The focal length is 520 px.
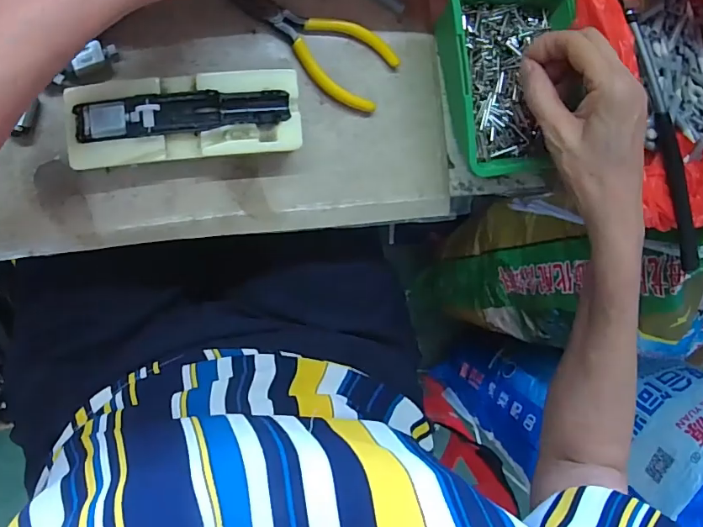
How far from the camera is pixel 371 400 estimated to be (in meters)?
0.36

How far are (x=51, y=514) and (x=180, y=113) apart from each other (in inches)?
8.88

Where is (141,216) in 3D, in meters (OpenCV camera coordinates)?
(-0.124, -0.029, 0.291)

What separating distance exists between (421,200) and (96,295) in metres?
0.27

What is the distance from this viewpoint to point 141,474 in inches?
8.15

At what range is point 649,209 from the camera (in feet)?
1.19

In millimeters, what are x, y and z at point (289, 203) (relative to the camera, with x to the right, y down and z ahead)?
(-38, -37, 320)

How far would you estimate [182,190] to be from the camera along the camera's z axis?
297 millimetres

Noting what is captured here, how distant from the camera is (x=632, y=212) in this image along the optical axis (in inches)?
10.87

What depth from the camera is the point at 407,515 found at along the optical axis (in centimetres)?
20.1

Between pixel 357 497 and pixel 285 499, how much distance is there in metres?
0.03

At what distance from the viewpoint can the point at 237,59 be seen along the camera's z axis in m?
0.29

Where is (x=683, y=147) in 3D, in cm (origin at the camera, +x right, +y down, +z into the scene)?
(33.0, -10.9, 41.6)

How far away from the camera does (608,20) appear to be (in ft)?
1.00

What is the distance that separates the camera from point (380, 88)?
1.076 ft
